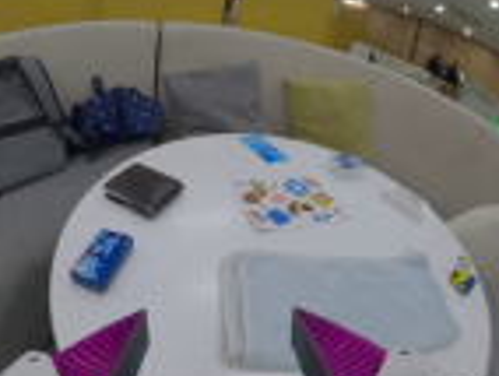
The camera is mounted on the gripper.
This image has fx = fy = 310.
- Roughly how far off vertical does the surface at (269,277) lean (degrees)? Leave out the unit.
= 86
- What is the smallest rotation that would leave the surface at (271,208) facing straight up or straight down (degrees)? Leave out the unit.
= 1
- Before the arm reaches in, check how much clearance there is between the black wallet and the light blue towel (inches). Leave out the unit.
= 5.4
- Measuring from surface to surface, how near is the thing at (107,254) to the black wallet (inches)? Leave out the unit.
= 2.7
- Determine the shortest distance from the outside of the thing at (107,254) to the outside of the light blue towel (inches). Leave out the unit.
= 5.2
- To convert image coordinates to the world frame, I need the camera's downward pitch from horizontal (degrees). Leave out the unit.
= 33
